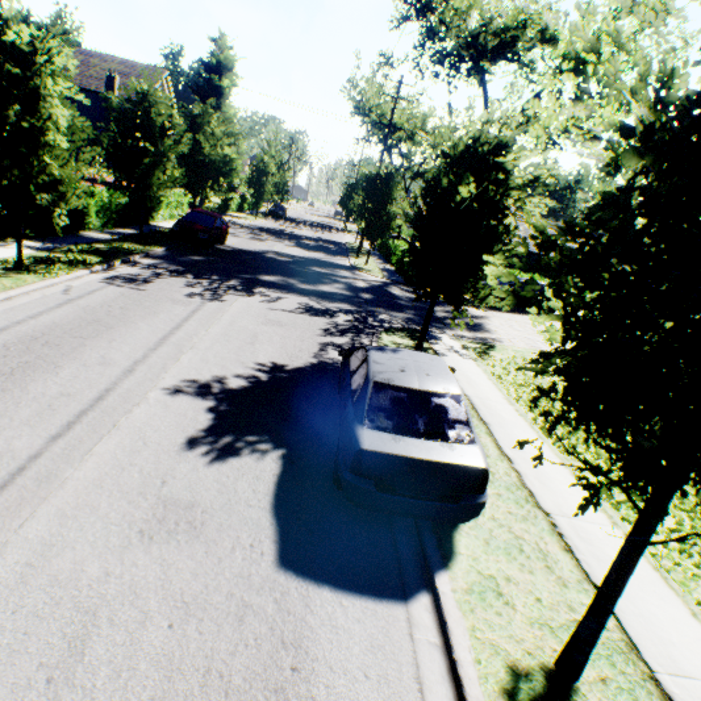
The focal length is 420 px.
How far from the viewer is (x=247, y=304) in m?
13.4

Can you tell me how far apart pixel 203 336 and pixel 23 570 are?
6.69 meters

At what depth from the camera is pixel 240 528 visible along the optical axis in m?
4.89

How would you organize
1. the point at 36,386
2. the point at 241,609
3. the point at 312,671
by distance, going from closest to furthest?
the point at 312,671, the point at 241,609, the point at 36,386

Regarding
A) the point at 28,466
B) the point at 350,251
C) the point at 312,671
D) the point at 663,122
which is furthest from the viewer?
the point at 350,251

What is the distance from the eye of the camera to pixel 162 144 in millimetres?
16851

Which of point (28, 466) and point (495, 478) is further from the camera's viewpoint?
point (495, 478)

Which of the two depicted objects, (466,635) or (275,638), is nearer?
(275,638)

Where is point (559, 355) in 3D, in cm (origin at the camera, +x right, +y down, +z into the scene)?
(168, 3, 349)

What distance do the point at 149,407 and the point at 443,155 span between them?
8450mm

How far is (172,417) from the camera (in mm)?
6560

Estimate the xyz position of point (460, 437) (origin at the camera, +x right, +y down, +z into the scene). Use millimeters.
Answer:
(1411, 1105, 5546)

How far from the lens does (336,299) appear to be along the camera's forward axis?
17052mm

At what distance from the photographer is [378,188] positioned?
26415mm

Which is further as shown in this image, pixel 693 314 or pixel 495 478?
pixel 495 478

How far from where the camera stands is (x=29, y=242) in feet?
44.7

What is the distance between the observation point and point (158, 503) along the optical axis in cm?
490

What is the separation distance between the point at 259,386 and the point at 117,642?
16.9 ft

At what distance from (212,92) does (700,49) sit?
132 ft

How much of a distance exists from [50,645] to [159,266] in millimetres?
14069

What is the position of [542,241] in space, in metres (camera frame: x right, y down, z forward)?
(1.46, -0.84, 3.27)

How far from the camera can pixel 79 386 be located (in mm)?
6700

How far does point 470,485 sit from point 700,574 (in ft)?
13.2
